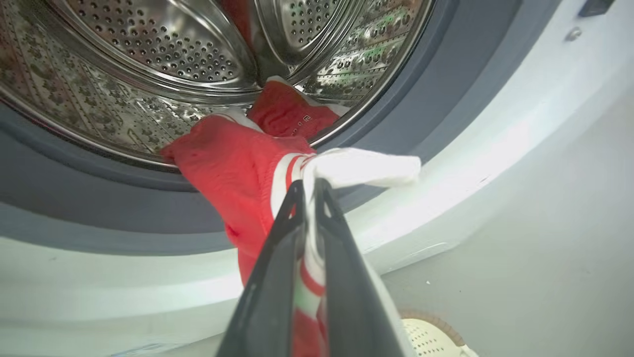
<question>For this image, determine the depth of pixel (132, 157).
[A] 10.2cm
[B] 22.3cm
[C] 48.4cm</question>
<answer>B</answer>
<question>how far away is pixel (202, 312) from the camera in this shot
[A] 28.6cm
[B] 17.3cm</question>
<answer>A</answer>
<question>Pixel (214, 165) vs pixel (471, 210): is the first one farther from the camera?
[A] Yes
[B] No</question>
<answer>B</answer>
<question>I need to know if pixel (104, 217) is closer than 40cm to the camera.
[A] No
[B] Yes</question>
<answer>B</answer>
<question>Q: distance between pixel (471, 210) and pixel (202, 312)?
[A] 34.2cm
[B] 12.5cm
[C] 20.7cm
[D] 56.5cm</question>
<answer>A</answer>
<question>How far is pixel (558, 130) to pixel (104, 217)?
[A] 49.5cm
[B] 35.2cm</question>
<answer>B</answer>
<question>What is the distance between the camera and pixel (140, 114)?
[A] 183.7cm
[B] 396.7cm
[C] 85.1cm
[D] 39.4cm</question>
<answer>D</answer>
